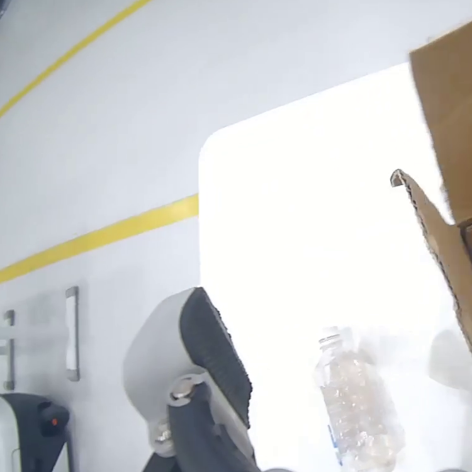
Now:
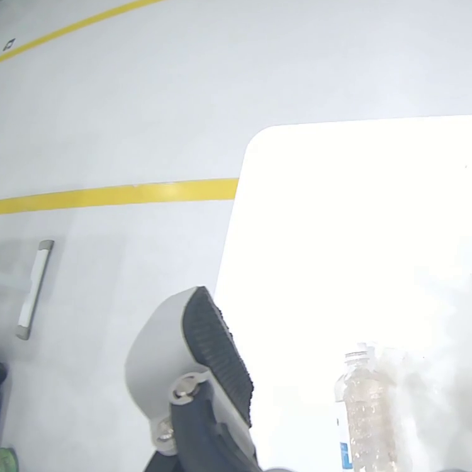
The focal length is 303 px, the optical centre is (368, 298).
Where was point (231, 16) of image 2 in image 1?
[181, 24]
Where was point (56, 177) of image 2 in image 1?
[65, 227]
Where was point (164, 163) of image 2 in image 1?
[154, 189]
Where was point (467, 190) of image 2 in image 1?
[413, 146]
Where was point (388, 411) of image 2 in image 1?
[373, 387]
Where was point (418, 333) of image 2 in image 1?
[388, 305]
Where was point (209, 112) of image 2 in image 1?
[182, 128]
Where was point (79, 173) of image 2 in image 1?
[83, 217]
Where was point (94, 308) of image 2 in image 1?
[127, 338]
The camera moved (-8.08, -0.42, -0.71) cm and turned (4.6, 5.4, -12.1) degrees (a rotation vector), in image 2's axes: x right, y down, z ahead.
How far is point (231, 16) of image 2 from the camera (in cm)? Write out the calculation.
In image 1: (181, 24)
Lens distortion: too large to triangulate
Estimated depth ≈ 150.4 cm
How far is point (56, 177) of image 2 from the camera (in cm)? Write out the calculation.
In image 1: (65, 227)
Lens distortion: too large to triangulate
Estimated depth ≈ 145.8 cm
